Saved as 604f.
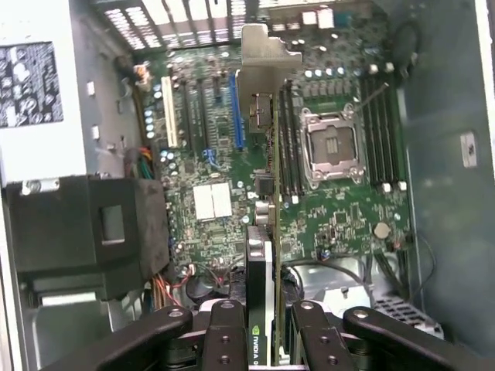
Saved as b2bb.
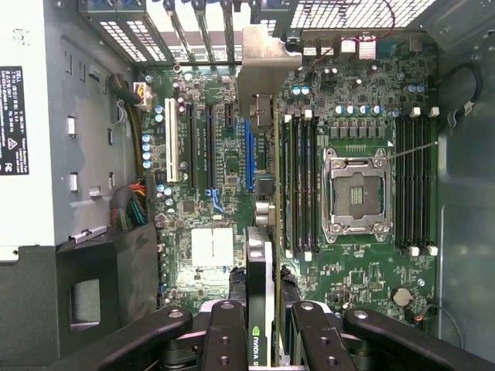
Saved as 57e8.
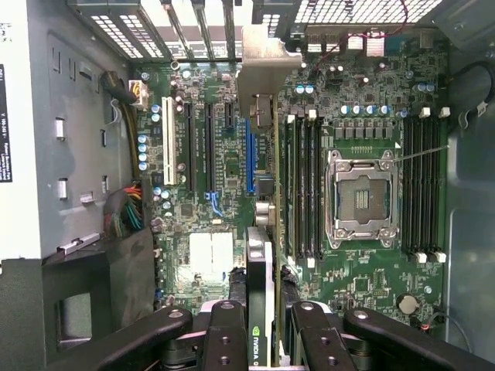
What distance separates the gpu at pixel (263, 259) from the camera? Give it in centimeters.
13.6 centimetres
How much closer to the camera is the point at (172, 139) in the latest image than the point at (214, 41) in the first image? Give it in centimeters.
7.4 centimetres
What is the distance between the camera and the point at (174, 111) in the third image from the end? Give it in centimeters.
37.9 centimetres
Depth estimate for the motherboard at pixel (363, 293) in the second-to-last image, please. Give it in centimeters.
33.9 centimetres
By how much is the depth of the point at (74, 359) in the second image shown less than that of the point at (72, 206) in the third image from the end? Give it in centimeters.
16.3 centimetres
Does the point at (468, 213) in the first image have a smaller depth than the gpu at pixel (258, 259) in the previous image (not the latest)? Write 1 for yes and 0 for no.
0
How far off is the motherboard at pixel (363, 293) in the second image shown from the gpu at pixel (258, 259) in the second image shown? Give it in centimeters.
25.3 centimetres
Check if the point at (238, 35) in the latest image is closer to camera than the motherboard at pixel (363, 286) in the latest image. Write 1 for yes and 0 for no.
1
